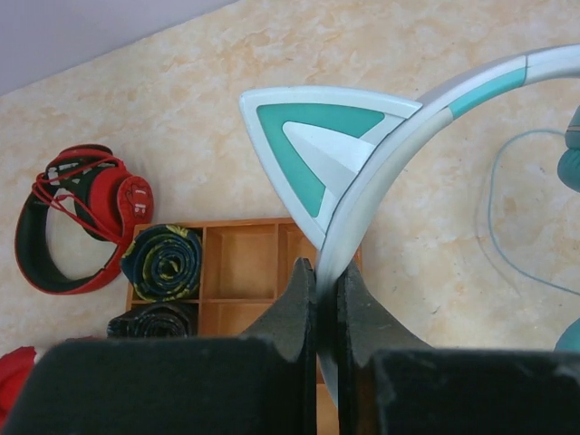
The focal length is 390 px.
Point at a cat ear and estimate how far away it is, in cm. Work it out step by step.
Pixel: (317, 126)
Edges: (249, 91), (360, 170)
Apparent size = sqrt((360 - 249)**2 + (170 - 91)**2) = 136 px
Real size ~ 3.9 cm
Distance = focal length * real size / apparent size = 390 * 3.9 / 136 = 11.2 cm
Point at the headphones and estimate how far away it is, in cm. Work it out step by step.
Pixel: (111, 195)
Edges: (39, 289), (117, 159)
Apparent size = sqrt((117 - 39)**2 + (289 - 159)**2) = 152 px
Real size ~ 18.2 cm
Distance = focal length * real size / apparent size = 390 * 18.2 / 152 = 46.7 cm
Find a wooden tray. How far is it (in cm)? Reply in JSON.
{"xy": [253, 248], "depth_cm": 47.4}
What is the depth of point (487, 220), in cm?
44.7
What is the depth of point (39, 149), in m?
0.562
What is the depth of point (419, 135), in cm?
11.0
